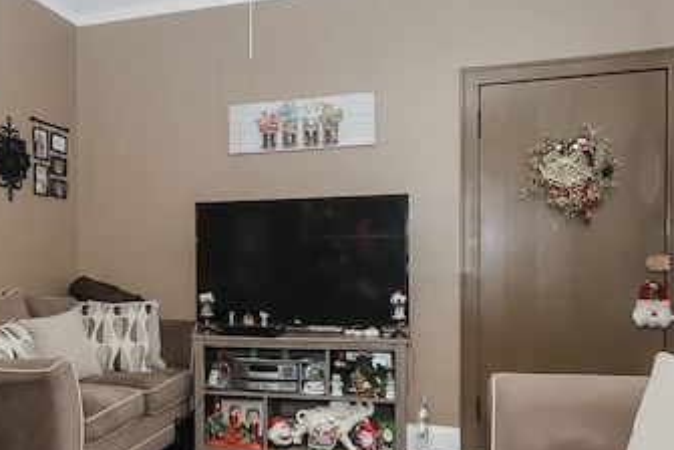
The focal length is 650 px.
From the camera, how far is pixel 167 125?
4107 mm

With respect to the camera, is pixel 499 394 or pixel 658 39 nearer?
pixel 499 394

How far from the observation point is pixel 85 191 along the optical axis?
4.16m

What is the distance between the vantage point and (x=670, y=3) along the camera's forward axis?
12.2ft

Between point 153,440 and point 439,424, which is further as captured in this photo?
point 439,424

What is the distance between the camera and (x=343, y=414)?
345 cm

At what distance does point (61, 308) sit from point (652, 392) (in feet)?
9.21

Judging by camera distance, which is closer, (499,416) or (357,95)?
(499,416)

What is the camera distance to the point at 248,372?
11.5 feet

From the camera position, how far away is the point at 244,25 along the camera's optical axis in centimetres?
408

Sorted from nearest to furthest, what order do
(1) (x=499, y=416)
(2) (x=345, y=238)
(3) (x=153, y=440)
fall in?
(1) (x=499, y=416) → (3) (x=153, y=440) → (2) (x=345, y=238)

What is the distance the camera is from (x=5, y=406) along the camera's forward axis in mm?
2324

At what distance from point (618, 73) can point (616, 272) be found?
103cm

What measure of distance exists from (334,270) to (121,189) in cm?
156

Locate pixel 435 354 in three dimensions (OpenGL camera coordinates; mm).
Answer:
(542, -743, -3746)

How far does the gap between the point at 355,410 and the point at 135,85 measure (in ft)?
8.14

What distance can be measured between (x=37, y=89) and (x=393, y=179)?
2195 millimetres

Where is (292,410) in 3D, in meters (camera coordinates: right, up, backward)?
(-0.25, -1.06, -3.61)

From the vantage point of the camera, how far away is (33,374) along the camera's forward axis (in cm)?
228

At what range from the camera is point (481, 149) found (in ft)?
12.5

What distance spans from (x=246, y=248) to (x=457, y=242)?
118 centimetres

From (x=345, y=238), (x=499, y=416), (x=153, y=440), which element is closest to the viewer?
(x=499, y=416)

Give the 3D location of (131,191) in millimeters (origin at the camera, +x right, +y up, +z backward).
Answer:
(-1347, 221, -4117)
